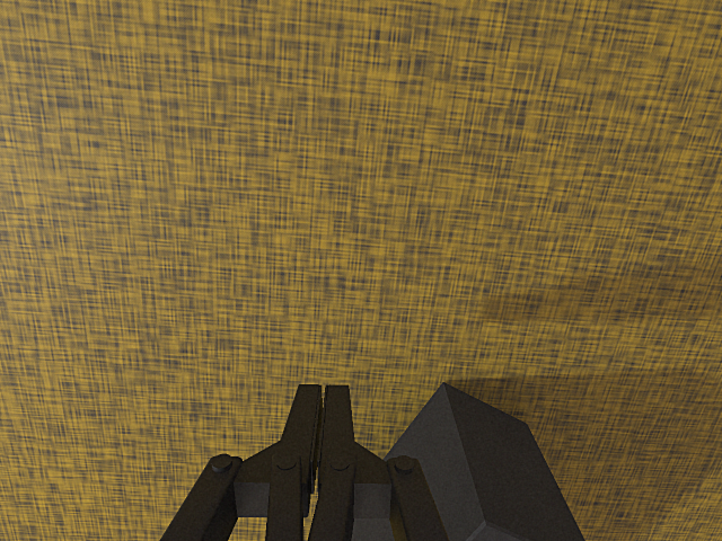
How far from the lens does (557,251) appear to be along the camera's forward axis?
0.183 m

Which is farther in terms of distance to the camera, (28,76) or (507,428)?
(507,428)

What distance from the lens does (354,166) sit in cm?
16.9

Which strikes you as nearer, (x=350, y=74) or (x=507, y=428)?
(x=350, y=74)

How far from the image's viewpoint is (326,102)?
16.0 centimetres

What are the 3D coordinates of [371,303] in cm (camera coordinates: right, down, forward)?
(0.4, 1.3, 19.0)

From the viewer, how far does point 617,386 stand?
208mm

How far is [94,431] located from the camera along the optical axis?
210mm

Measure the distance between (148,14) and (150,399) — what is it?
145mm

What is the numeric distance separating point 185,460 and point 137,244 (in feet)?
0.335

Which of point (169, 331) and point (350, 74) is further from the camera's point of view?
point (169, 331)

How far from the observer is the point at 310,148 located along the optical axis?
0.166 m

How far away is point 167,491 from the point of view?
22.4cm

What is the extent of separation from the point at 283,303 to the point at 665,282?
5.80 inches

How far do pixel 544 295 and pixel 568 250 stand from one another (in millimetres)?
20

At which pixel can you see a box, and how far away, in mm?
[480,475], 160 mm

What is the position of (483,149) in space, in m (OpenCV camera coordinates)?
(0.042, -0.042, 0.168)

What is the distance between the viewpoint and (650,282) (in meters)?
0.189
